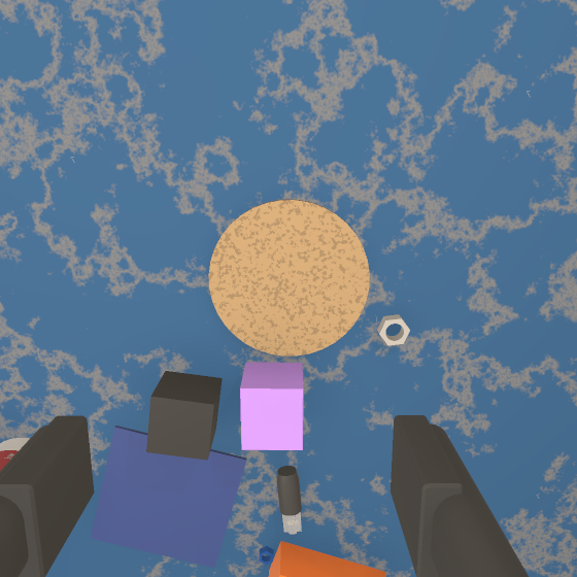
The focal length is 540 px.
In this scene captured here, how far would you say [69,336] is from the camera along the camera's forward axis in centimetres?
33.1

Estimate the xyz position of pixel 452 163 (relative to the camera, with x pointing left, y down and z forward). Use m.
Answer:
(-0.093, -0.071, 0.303)

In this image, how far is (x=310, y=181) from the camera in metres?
0.31

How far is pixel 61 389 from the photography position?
13.39 inches

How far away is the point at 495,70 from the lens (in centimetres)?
29.0

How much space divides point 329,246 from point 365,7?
0.13m

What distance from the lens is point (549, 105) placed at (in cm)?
29.5

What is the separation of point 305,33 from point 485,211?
0.463 ft

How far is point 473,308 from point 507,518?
5.99 inches

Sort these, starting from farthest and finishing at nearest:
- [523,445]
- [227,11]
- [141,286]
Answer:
[523,445] > [141,286] > [227,11]

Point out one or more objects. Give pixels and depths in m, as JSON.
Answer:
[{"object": "block", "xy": [272, 406], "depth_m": 0.300}, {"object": "cube", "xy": [183, 415], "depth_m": 0.304}, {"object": "tile", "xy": [166, 500], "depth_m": 0.357}, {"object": "plug", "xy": [290, 499], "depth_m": 0.343}, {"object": "nut", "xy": [398, 337], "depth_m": 0.324}, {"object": "coaster", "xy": [289, 277], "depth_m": 0.316}]

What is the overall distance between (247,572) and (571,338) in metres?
0.27

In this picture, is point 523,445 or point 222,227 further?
point 523,445

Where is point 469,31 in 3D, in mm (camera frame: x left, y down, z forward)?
(-96, -137, 285)

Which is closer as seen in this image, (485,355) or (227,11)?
(227,11)

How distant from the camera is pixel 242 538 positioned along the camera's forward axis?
1.205ft

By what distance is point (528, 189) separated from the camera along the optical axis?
0.31m

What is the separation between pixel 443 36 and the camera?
286mm
